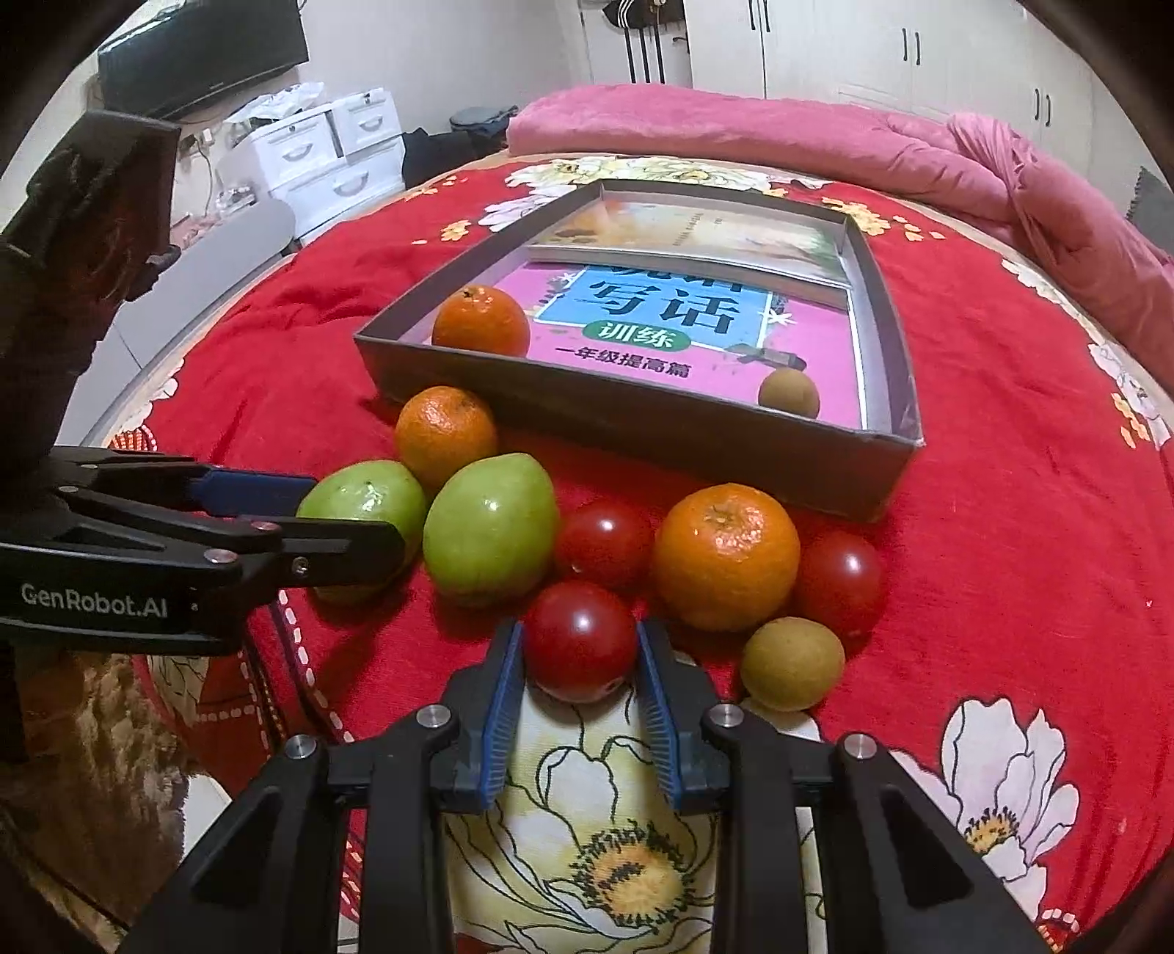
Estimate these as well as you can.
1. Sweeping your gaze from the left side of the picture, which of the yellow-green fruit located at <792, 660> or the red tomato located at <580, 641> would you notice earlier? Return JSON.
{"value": "the red tomato"}
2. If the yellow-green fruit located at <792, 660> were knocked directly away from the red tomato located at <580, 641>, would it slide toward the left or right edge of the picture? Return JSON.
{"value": "right"}
